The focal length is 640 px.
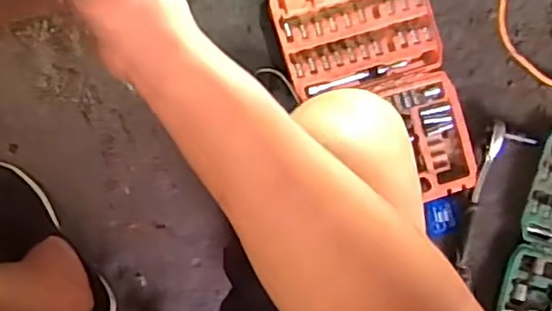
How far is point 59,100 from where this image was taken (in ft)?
3.184

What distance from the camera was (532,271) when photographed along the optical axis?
1.045 meters

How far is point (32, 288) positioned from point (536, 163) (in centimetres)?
78.8

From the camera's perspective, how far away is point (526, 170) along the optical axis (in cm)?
105.1

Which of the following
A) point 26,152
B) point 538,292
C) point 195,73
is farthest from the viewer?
point 538,292

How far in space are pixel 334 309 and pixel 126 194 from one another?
2.102 feet

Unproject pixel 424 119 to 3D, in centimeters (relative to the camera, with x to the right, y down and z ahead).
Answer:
(23.9, -5.7, 105.0)

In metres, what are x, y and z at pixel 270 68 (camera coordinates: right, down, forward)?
(-0.009, -0.132, 0.989)

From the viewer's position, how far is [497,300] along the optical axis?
3.408 ft

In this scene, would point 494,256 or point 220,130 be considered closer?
point 220,130

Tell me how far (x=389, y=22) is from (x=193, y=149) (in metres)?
0.716

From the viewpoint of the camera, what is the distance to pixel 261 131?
0.371 meters

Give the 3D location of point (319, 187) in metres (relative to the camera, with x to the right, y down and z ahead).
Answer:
(0.025, 0.019, 0.378)

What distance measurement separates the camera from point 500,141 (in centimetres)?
103.9

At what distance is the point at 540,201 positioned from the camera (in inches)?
41.65

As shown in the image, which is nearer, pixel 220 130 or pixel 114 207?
pixel 220 130

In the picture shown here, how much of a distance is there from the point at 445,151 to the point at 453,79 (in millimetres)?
122

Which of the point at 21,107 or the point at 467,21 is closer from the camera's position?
the point at 21,107

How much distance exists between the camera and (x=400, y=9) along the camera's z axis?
1035 mm

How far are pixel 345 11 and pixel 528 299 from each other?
546mm

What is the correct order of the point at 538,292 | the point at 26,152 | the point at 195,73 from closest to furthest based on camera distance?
the point at 195,73, the point at 26,152, the point at 538,292

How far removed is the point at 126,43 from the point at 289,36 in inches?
25.96

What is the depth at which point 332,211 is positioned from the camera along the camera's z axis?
1.248 feet
